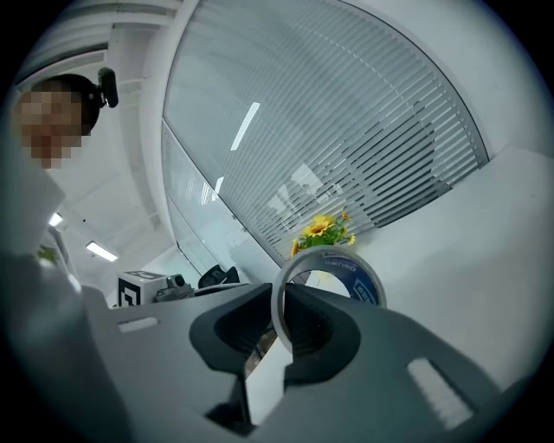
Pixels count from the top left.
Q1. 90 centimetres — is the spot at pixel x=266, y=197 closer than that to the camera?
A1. Yep.

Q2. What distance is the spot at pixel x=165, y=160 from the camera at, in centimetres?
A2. 107.0 centimetres.

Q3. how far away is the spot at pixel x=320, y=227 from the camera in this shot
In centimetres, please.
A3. 40.1 centimetres.

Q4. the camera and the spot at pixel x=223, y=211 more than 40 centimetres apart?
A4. Yep.

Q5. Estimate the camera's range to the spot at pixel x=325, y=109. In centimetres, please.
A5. 31.4 centimetres.

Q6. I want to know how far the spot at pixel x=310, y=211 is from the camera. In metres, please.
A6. 0.539 metres.

